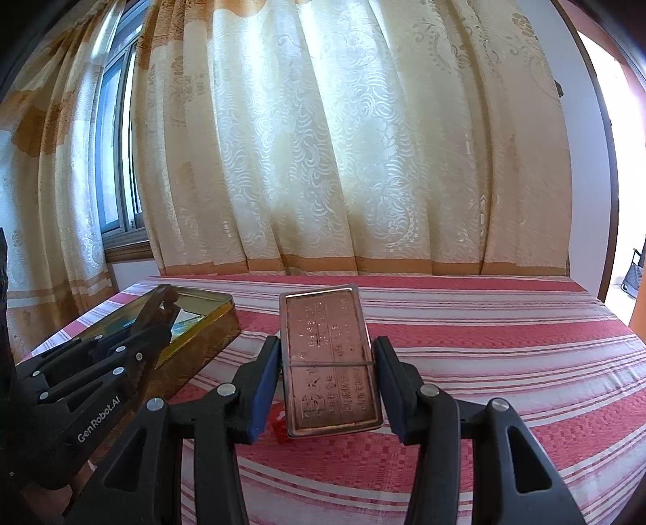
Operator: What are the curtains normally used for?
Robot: Covering windows and blocking light.
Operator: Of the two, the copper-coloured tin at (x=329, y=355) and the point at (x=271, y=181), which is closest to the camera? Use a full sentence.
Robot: Of the copper-coloured tin at (x=329, y=355) and the point at (x=271, y=181), the lower depth value goes to the copper-coloured tin at (x=329, y=355).
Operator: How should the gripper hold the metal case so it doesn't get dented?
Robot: Grip its sides gently but firmly.
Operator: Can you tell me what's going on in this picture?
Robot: A black robotic gripper holds a copper-coloured rectangular case over a table with a pink and white striped cloth, with patterned cream curtains and a window behind.
